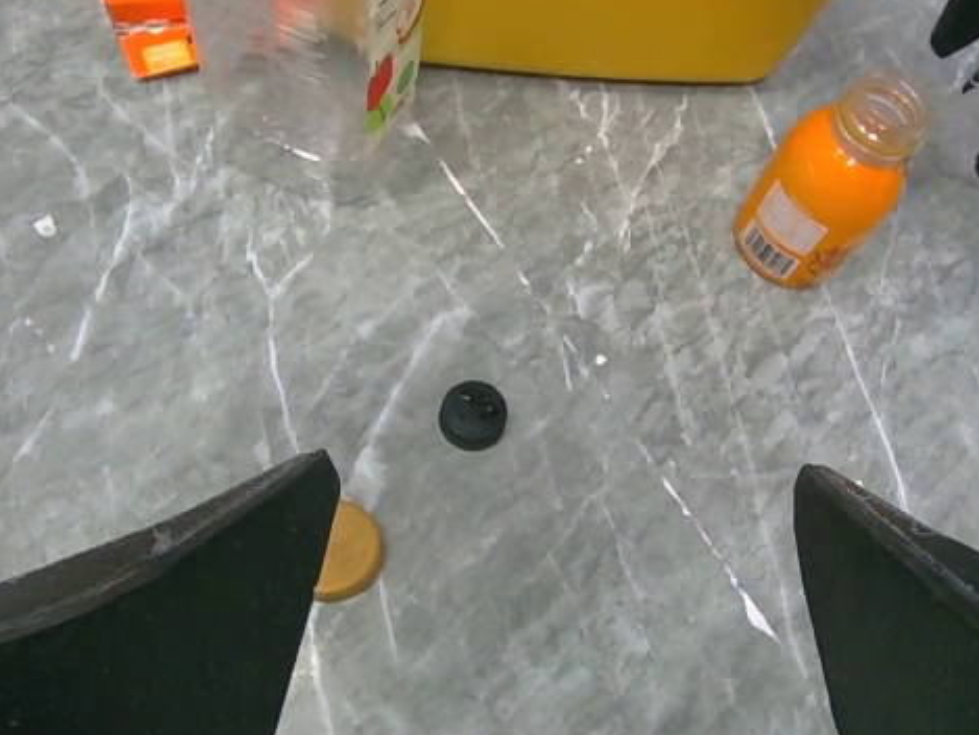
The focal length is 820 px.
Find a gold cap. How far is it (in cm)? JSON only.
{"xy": [349, 552], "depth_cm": 32.5}
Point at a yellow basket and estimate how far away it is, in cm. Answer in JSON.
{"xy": [639, 3], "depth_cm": 41.2}
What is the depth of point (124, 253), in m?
0.366
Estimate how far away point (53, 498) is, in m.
0.319
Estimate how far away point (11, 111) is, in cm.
38.2
